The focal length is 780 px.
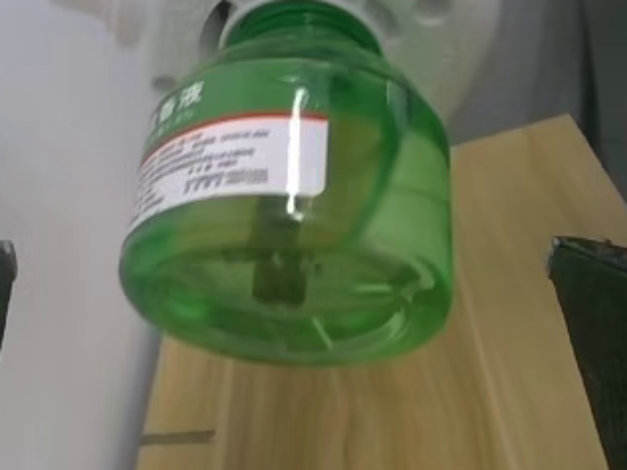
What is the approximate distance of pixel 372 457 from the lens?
15.12 inches

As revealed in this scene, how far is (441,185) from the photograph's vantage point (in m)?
0.10

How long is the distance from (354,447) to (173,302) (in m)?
0.30

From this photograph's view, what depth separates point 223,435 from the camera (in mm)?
430

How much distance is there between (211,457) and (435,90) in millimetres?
334

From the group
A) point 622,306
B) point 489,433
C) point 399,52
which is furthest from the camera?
point 489,433

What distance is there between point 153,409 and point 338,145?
0.40 m

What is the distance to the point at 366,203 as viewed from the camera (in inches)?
3.70

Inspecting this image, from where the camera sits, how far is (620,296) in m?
0.09

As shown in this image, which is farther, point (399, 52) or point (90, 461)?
point (90, 461)

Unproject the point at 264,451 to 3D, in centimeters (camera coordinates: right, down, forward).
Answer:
(-2.6, 11.1, 41.0)

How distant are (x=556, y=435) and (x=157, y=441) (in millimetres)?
215

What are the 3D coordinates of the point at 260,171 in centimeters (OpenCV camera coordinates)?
(-0.6, -0.8, 9.2)

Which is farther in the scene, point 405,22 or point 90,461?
point 90,461

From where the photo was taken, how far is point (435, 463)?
36.8cm

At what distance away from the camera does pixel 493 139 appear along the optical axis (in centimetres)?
63.1

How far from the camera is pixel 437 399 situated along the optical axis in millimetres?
396

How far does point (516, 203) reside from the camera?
19.82 inches

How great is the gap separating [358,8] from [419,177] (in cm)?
3.0

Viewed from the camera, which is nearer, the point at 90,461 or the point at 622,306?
the point at 622,306

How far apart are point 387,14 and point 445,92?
0.02m

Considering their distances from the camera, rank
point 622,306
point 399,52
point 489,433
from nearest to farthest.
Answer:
point 622,306 → point 399,52 → point 489,433

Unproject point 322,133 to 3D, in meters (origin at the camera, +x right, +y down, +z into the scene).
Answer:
(0.001, -0.012, 0.095)
